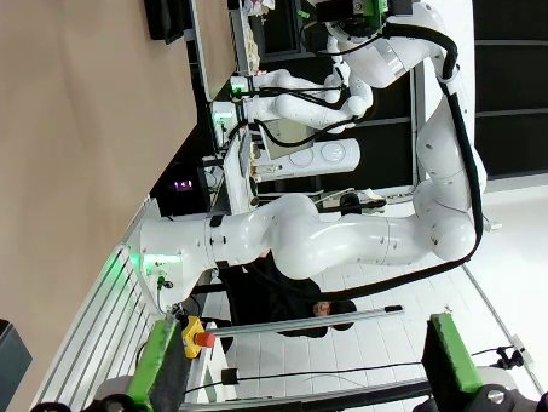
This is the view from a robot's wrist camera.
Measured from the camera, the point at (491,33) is 4303 mm away.
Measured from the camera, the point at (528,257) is 3754 mm away.
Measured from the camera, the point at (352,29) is 587 mm away.
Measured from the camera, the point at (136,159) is 588 mm away.
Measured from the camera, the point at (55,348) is 325 mm away.
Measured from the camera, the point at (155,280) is 898 mm away.
